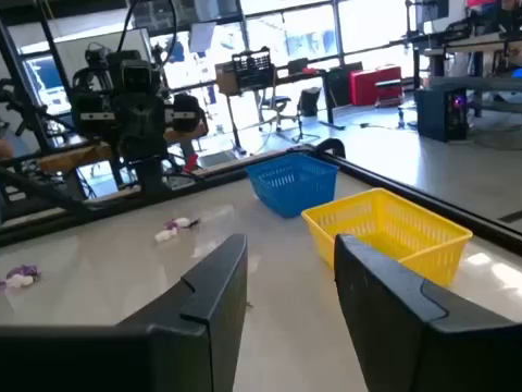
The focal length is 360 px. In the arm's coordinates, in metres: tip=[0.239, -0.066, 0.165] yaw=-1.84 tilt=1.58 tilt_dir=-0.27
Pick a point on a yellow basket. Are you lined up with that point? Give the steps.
Yellow basket: pixel (411, 234)
Where the gripper would land if lowered straight down: below the picture
Error right in the picture ~ 0.129 m
Error up in the picture ~ 0.259 m
Picture right, in the arm's axes = (cos(yaw), sin(yaw)) = (cos(-1.84), sin(-1.84)) = (-0.266, -0.964)
Picture up, in the arm's axes = (-sin(yaw), cos(yaw)) = (0.964, -0.266)
Move = error right * picture right + error up * picture up = 0.129 * (-0.266, -0.964) + 0.259 * (0.964, -0.266) = (0.215, -0.193) m
Goal = tip + move = (0.239, -0.066) + (0.215, -0.193) = (0.454, -0.259) m
Length of the move = sqrt(0.215**2 + (-0.193)**2) = 0.289 m
Lined up (within 0.02 m)? 0.289 >= 0.02, so no
